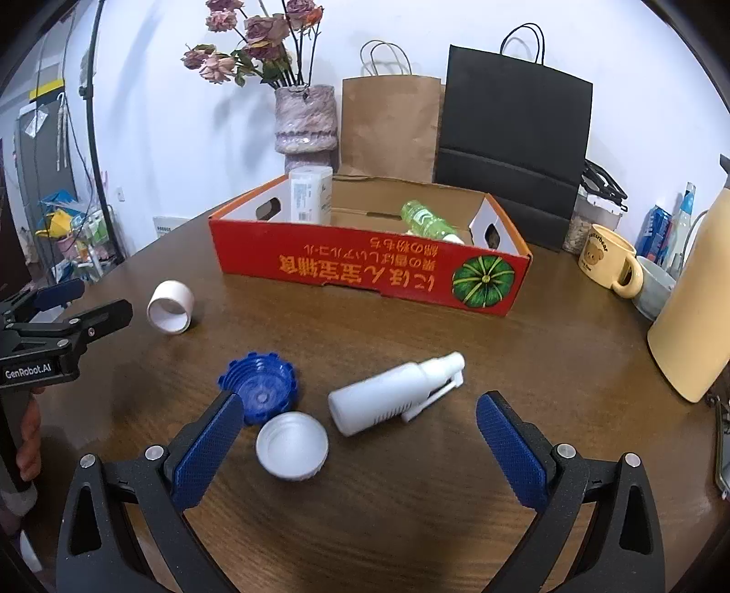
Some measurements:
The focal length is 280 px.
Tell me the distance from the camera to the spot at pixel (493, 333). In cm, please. 23.6
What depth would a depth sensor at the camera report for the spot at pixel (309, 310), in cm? 25.2
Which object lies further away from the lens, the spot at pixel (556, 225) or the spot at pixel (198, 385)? spot at pixel (556, 225)
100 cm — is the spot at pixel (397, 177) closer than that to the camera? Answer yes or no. yes
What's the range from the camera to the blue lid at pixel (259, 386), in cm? 17.4
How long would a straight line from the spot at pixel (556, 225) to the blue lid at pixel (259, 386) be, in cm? 48.7
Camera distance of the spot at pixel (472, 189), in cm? 40.8
